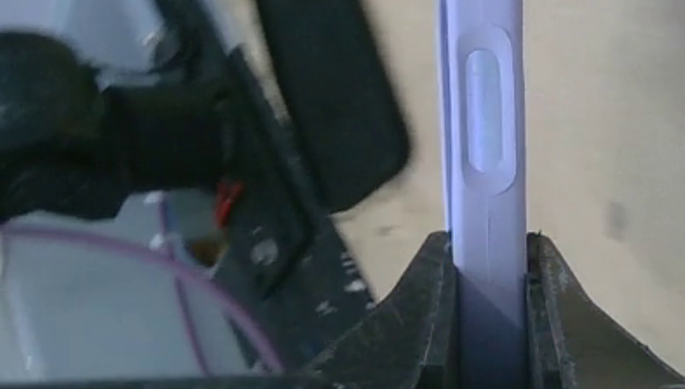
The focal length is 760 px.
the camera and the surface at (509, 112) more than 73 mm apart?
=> Yes
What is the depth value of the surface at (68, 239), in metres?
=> I'd estimate 0.709 m.
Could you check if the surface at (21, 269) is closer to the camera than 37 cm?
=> No
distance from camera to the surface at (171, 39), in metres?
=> About 0.508 m.
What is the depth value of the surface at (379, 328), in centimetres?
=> 10.1 cm or so.
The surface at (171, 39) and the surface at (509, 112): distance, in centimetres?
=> Approximately 42.3 cm.
